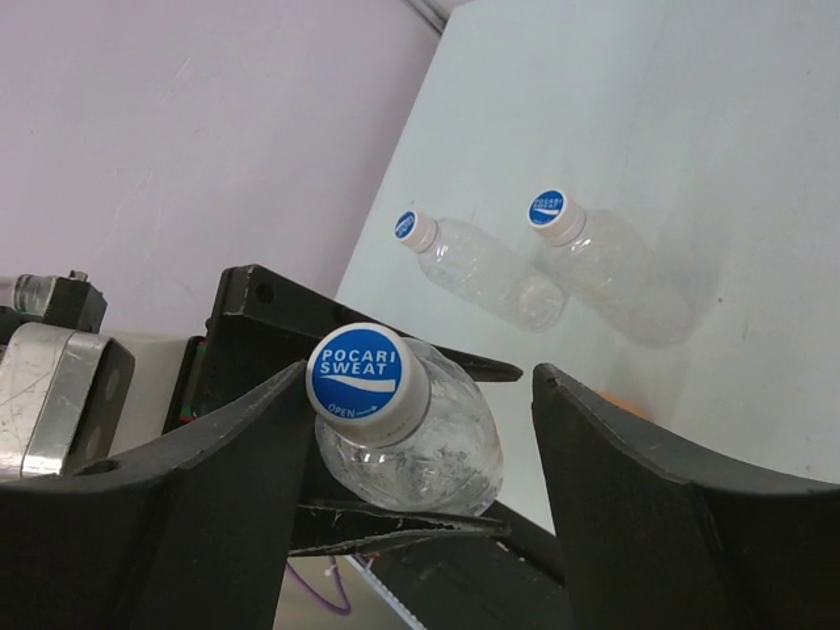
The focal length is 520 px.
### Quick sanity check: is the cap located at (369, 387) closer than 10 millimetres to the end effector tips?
no

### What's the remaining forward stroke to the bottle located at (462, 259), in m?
Measured along the approach axis, the fingertips are short of the bottle located at (462, 259) by 0.24 metres.

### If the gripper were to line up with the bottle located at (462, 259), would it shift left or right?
The bottle located at (462, 259) lies to the gripper's right.

